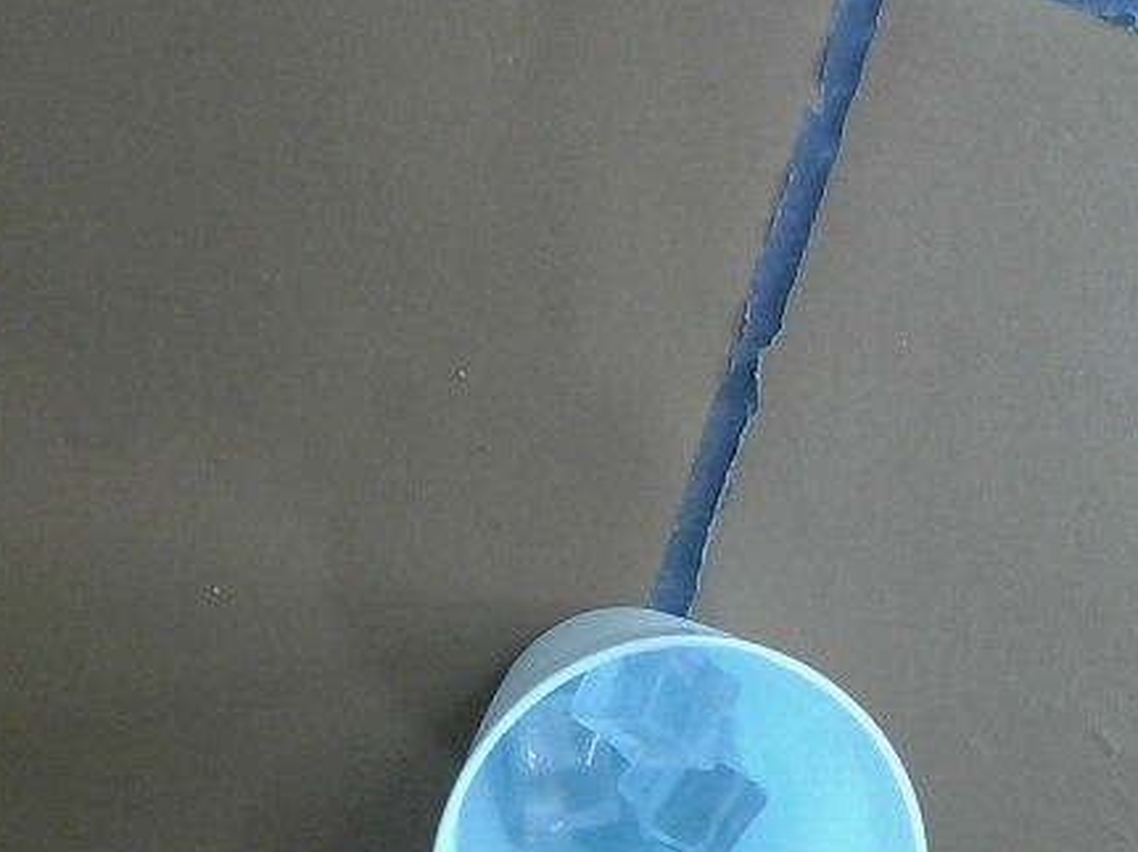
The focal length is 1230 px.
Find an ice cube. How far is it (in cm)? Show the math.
Position in the image: (658, 705)
Edges: (574, 700), (729, 711)
Size in pixels = sqrt((729 - 574)^2 + (711 - 700)^2) = 155 px
Actual size ≈ 3.3 cm
Distance from the camera = focal length * actual size / size in pixels = 1230 * 3.3 / 155 = 26.2 cm
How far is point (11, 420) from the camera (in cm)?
26.0
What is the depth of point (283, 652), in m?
0.265
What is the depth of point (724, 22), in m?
0.275
